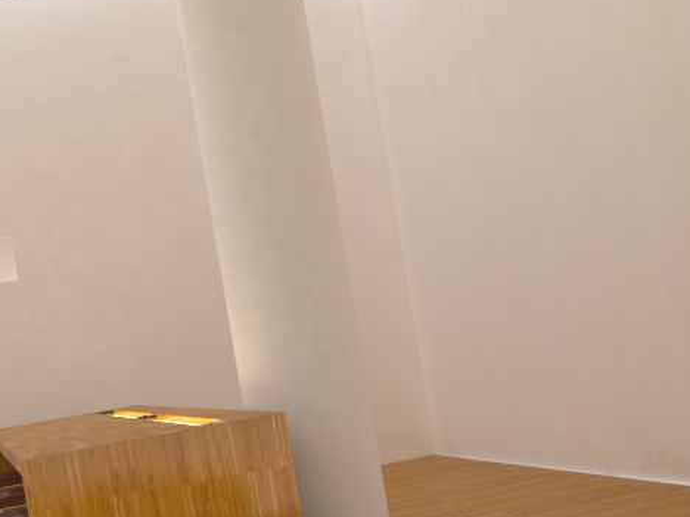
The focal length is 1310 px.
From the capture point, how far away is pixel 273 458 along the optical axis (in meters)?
3.73

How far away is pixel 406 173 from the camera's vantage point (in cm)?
756

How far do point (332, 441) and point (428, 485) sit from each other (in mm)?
2235

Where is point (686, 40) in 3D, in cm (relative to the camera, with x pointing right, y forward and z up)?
(121, 474, 77)

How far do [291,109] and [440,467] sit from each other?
323 cm

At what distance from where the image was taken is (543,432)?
6283 millimetres

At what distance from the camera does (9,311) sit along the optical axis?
7101mm

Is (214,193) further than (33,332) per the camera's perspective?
No

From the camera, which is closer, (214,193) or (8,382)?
(214,193)

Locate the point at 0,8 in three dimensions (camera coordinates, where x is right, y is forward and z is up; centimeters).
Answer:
(-189, 726, 137)

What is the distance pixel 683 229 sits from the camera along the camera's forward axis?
4907 millimetres

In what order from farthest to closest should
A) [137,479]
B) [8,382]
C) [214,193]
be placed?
1. [8,382]
2. [214,193]
3. [137,479]

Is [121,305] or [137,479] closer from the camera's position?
[137,479]

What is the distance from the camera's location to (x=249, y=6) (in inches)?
169

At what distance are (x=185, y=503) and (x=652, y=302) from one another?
2322 mm

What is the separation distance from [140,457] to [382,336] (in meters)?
4.17

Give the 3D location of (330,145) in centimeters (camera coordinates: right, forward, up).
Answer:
(-8, 774, 66)

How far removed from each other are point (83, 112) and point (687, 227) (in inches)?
147

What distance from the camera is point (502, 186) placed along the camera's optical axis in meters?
6.36

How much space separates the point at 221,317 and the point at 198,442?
12.4ft

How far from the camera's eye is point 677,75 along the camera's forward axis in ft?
15.8

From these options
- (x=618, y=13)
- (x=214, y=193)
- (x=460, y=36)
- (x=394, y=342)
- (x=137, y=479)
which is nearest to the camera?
(x=137, y=479)

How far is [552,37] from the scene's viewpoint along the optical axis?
5.68 m
